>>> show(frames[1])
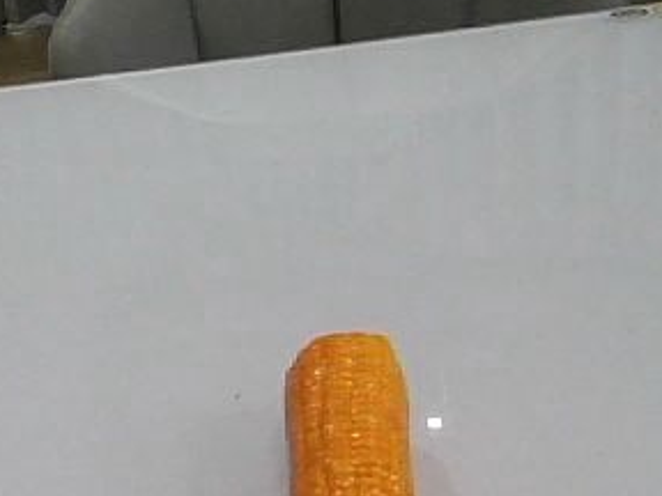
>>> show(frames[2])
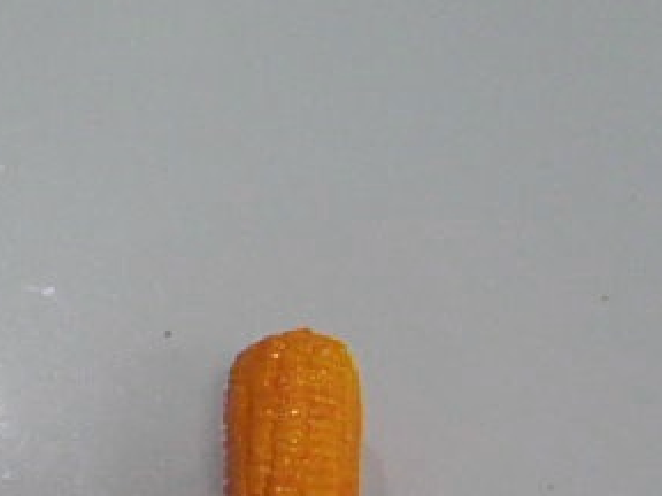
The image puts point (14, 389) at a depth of 39 cm.
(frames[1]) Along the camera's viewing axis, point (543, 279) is 52 cm out.
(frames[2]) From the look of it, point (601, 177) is 47 cm from the camera.
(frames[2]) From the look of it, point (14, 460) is 37 cm from the camera.
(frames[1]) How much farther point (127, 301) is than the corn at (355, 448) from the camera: 18 cm.
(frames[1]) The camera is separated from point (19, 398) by 47 cm.
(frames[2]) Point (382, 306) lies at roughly 42 cm from the camera.
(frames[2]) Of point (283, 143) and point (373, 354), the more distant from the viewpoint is point (283, 143).
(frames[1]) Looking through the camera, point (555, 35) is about 84 cm away.
